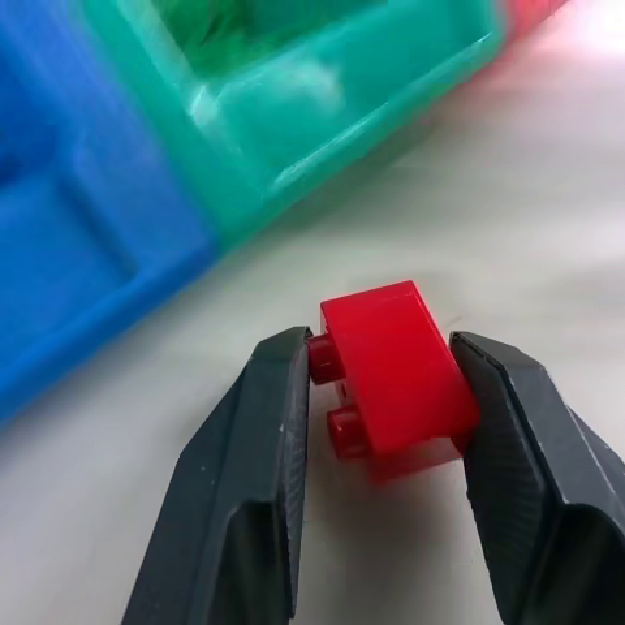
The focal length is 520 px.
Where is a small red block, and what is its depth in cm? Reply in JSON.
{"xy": [397, 379], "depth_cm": 8.4}
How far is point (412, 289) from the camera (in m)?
0.097
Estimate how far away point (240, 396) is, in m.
0.070
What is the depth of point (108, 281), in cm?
7.9
